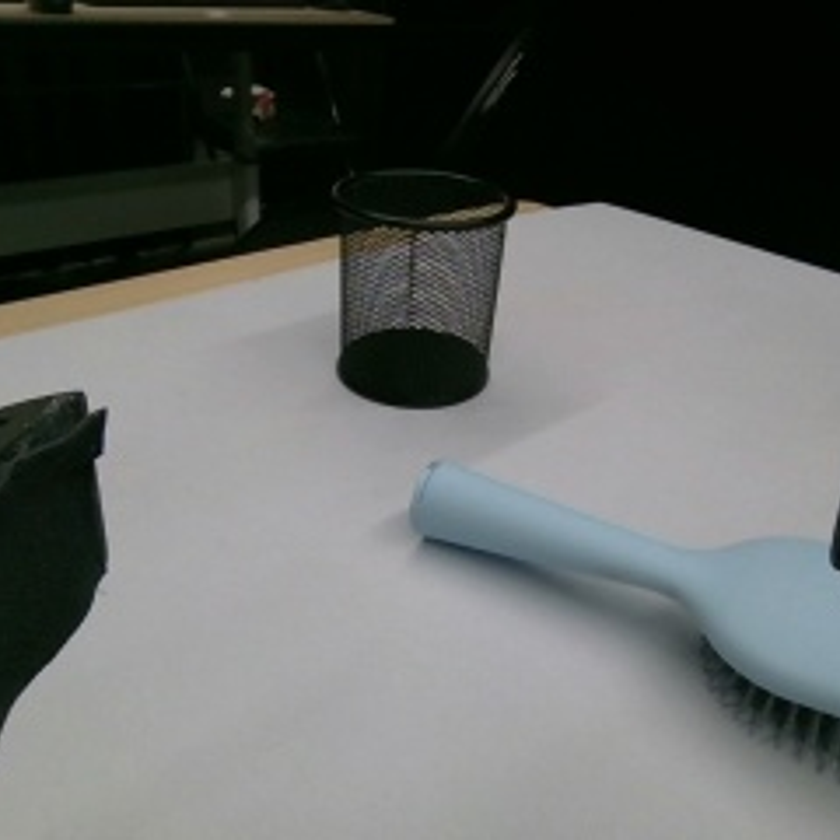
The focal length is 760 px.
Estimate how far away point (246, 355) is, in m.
0.431
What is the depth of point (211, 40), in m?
1.104
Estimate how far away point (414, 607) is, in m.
0.271
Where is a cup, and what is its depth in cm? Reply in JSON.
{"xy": [428, 278], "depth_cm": 35.2}
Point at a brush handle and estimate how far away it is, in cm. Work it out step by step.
Pixel: (474, 512)
Opposite edges: (415, 490), (697, 594)
Span in the image = sqrt((697 - 415)**2 + (594 - 490)**2) = 301 px
Actual span ~ 10.6 cm
Depth = focal length * actual span / span in the image = 760 * 10.6 / 301 = 26.8 cm
